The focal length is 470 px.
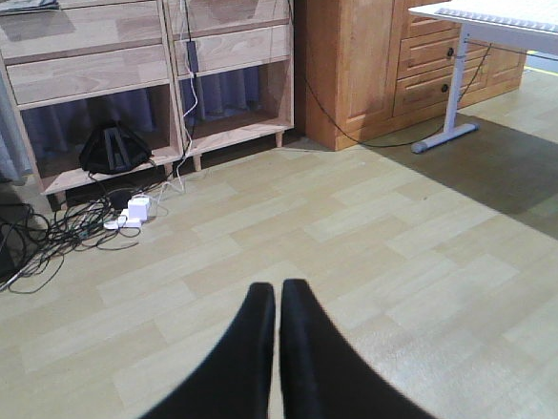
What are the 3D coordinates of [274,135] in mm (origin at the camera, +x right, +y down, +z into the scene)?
(-25, -391, 2466)

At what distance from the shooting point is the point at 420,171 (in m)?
2.109

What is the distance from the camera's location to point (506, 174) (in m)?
2.071

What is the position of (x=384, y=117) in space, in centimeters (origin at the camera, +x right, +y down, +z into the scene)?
(54.3, -47.0, 240.9)

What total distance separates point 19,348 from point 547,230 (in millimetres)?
1738

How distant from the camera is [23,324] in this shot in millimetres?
1370

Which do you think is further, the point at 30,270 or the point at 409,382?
the point at 30,270

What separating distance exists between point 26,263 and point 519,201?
5.996ft

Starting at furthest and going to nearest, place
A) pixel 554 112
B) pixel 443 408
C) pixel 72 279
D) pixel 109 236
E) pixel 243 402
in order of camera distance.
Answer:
pixel 554 112 → pixel 109 236 → pixel 72 279 → pixel 443 408 → pixel 243 402

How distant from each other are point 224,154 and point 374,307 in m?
1.195

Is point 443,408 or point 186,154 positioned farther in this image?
point 186,154

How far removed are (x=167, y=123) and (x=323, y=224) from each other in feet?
2.776

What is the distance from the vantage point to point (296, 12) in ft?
7.182

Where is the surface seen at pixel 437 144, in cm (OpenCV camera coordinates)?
(78.0, -32.0, 232.4)

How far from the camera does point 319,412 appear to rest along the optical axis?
0.215 ft

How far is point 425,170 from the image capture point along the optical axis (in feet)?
6.946

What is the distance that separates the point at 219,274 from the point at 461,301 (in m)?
0.742

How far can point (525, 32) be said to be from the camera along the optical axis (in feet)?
5.272

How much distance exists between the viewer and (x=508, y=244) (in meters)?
1.635

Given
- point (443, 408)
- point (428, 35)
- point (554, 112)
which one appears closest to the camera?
point (443, 408)

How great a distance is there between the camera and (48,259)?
162.6cm

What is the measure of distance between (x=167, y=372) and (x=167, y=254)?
1.650ft

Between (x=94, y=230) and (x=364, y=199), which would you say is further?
(x=364, y=199)
